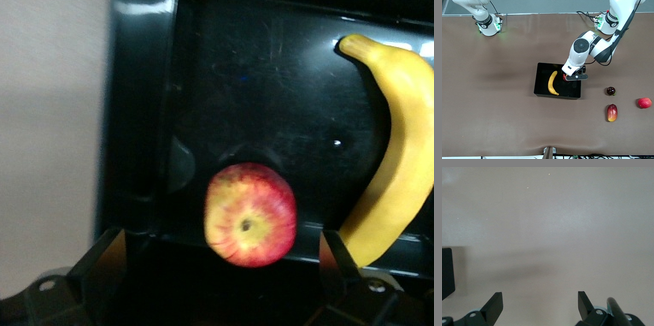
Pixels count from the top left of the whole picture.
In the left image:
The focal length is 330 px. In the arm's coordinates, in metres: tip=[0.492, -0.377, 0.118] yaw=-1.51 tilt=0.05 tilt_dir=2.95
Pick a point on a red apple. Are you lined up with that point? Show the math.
Red apple: at (249, 214)
Where the gripper would land: (229, 205)
Error right in the image: about 0.014 m
Error up in the image: about -0.007 m
Image right, in the arm's axes = (cos(yaw), sin(yaw)) = (cos(-1.51), sin(-1.51)) = (0.061, -0.998)
Image up, in the arm's axes = (-sin(yaw), cos(yaw)) = (0.998, 0.061)
Move = error right * image right + error up * image up = 0.014 * (0.061, -0.998) + (-0.007) * (0.998, 0.061) = (-0.006, -0.014) m
Target = tip + move = (0.492, -0.377) + (-0.006, -0.014) = (0.486, -0.391) m
Distance to move = sqrt((-0.006)^2 + (-0.014)^2) = 0.015 m
Lined up (within 0.02 m)? 0.015 < 0.02, so yes
